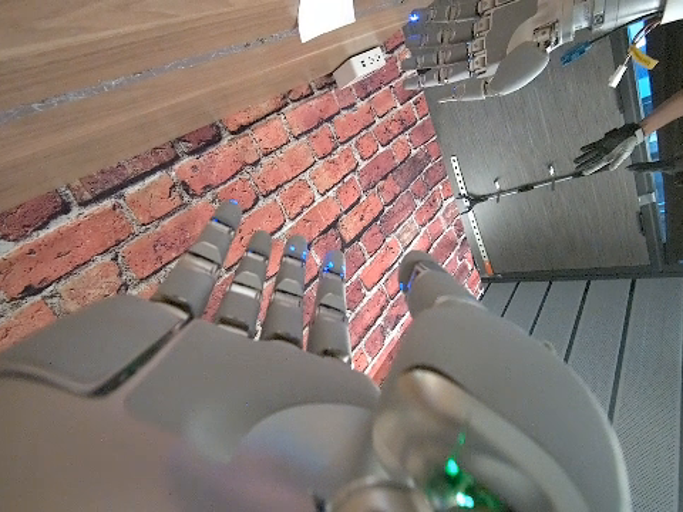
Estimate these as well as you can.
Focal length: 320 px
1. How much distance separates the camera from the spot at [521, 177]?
Approx. 2.099 m
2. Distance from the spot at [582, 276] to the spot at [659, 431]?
Approx. 1.020 m
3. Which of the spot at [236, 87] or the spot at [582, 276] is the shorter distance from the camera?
The spot at [236, 87]
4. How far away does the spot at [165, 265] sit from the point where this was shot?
Approx. 0.539 m
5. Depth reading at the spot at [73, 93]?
Approx. 0.268 m
